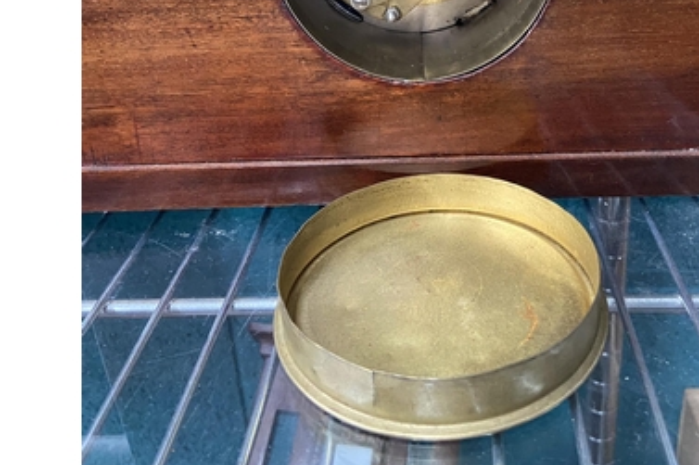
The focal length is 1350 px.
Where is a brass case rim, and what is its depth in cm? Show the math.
Position in the image: (440, 393)
Edge pixels: (277, 326), (607, 312)
Size in pixels = sqrt((607 - 277)^2 + (326 - 312)^2) = 330 px
Real size ≈ 8.6 cm
Depth = focal length * real size / size in pixels = 1350 * 8.6 / 330 = 35.2 cm
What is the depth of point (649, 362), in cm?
37.2
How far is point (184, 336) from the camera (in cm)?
38.7
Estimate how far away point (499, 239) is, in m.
0.408
